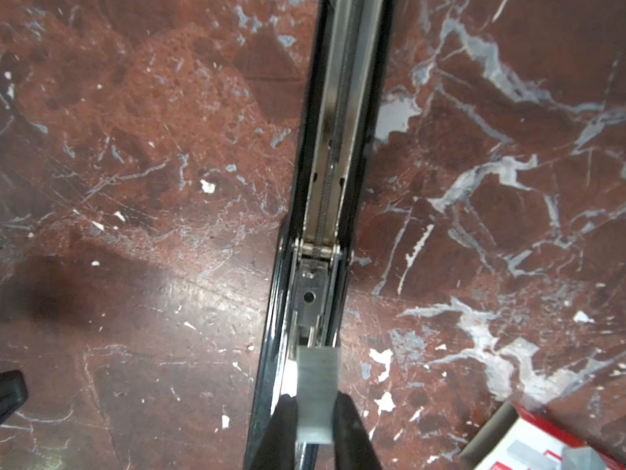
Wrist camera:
Q1. What is the up/down distance the TCP must travel in the tool frame to align with the white-and-red cardboard staple box at (537, 464)?
a. up 6.1 cm b. down 6.1 cm
A1. b. down 6.1 cm

Q2. does the gripper need to shift left to line up with the white-and-red cardboard staple box at (537, 464)
a. Yes b. No
A2. b. No

Q3. How much approach distance remains between the fingertips and the white-and-red cardboard staple box at (537, 464) in cm?
A3. 1.5 cm

